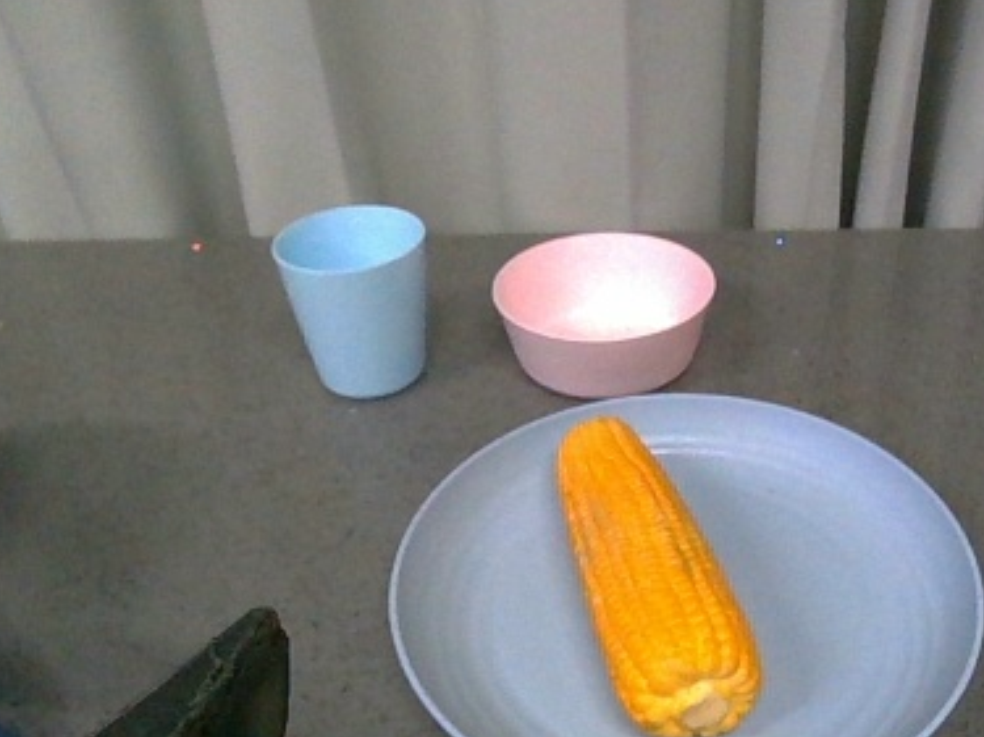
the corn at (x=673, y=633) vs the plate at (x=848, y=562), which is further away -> the plate
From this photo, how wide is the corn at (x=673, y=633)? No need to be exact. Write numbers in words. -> five centimetres
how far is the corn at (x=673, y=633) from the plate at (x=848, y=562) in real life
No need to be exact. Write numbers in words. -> eleven centimetres
